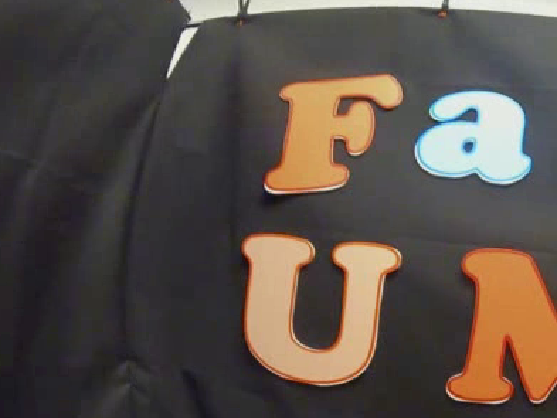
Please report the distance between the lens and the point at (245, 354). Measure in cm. 84 centimeters
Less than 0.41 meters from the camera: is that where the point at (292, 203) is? no
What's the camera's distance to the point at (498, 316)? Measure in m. 0.66 meters
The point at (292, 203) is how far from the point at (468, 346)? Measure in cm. 45 centimeters
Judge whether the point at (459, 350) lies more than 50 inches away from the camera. no
